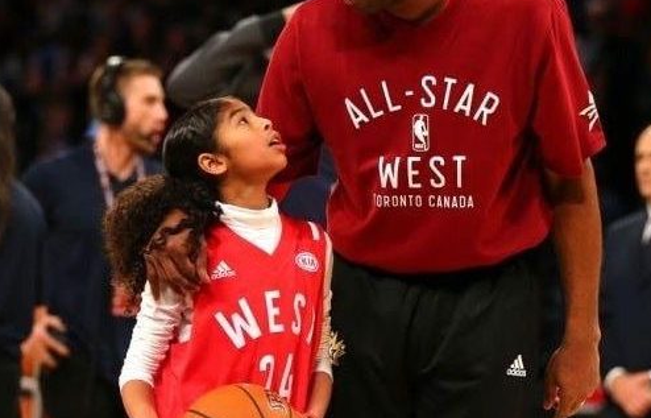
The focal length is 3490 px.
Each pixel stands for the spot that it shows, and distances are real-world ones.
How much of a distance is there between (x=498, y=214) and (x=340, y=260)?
1.82 feet

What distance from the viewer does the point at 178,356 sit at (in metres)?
8.01

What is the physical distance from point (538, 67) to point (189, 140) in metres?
1.11

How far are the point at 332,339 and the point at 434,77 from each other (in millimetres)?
771

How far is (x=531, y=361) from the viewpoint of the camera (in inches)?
301

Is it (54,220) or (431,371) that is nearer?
(431,371)

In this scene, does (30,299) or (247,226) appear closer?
(247,226)

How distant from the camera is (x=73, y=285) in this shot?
1394cm

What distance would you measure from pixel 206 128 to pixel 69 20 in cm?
2513

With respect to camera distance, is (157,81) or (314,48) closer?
(314,48)

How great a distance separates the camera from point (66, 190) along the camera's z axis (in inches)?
555

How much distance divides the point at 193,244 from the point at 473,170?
32.5 inches

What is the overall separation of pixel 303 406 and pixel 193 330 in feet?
1.01

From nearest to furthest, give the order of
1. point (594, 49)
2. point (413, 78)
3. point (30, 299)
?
point (413, 78)
point (30, 299)
point (594, 49)

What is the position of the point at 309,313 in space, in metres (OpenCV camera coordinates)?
(-0.04, 0.24, 7.94)

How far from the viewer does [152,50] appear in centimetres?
3097

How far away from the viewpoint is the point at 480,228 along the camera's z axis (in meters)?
7.33

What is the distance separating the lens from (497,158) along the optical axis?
289 inches

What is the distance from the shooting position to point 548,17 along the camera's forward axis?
739 centimetres

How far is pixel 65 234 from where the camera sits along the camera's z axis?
1405 cm

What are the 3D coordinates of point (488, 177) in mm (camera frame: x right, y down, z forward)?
(342, -66, 7322)

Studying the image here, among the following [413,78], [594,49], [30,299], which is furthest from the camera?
[594,49]

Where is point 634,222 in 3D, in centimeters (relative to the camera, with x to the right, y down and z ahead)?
(140, 6, 1581)
